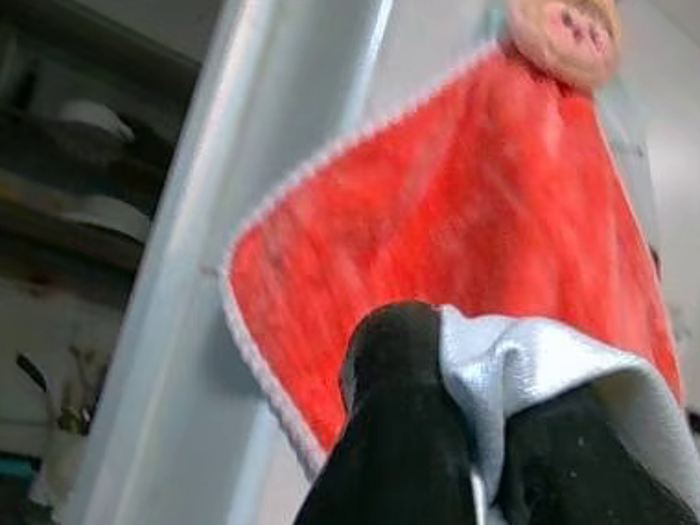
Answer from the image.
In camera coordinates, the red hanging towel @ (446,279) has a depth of 47.5 centimetres.
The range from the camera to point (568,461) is 6.1 centimetres.
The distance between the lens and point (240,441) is 41.2 centimetres.
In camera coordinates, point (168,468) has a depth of 46.1 centimetres.
